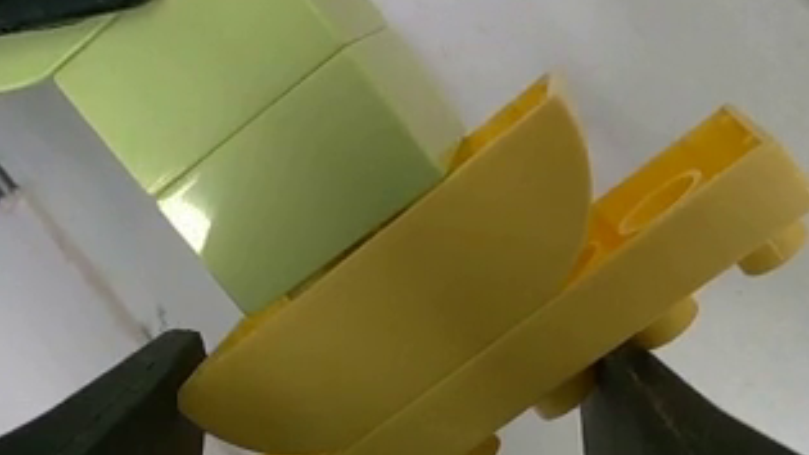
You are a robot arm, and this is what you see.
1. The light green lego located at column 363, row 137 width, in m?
0.019 meters.
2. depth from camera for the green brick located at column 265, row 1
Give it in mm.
118 millimeters.
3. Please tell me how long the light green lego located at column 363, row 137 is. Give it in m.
0.037 meters.
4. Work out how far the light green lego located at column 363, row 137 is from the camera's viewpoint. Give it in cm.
12.1 centimeters.
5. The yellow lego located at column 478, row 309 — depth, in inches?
4.9 inches.
